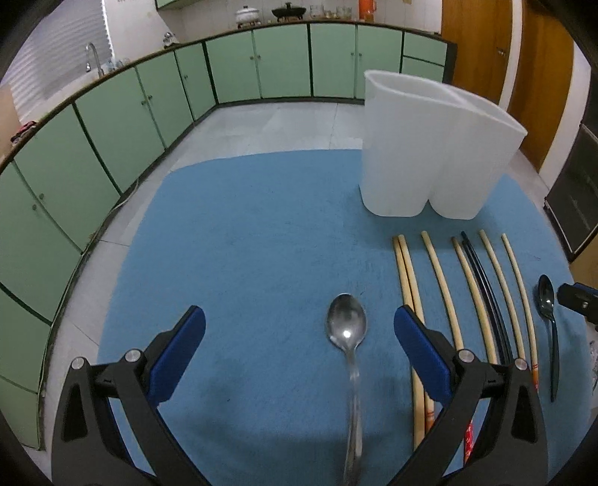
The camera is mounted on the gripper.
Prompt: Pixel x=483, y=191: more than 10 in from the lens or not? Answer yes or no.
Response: No

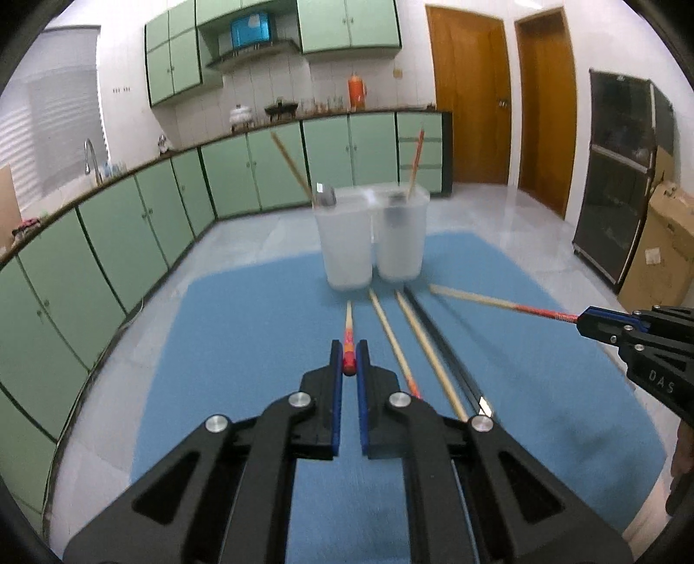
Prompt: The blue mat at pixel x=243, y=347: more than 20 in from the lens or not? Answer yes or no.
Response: No

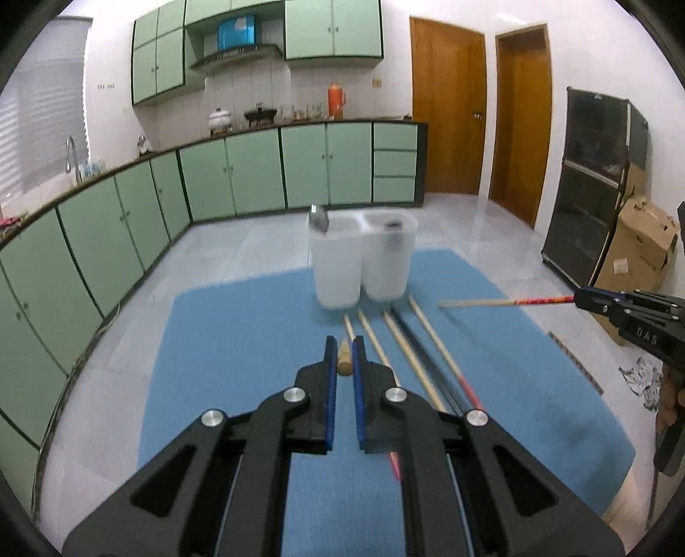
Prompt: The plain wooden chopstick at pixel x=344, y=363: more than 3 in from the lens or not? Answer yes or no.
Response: Yes

